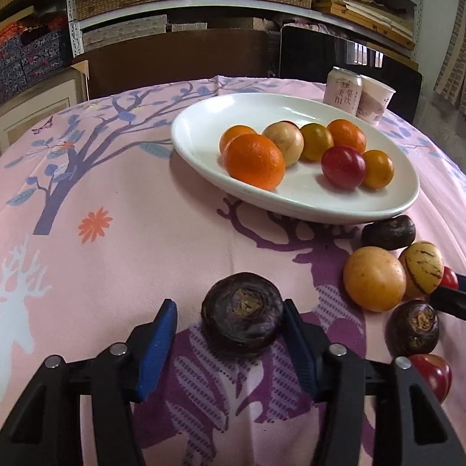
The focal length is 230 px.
Checking: how far is the yellow round fruit near (372, 273) from my camera right now? Answer in a sentence. Its depth is about 0.113 meters.
Distance of the striped pale fruit near (421, 260) from the lens? Tell me briefly. Maybe 0.114 meters.
How wide is the dark purple round fruit near (242, 309), for grasping purposes? Tell me briefly. Maybe 0.037 meters.
Can you tell me whether the dark purple round fruit near (242, 309) or the white plate is closer to the camera? Answer in a sentence. The closer one is the dark purple round fruit.
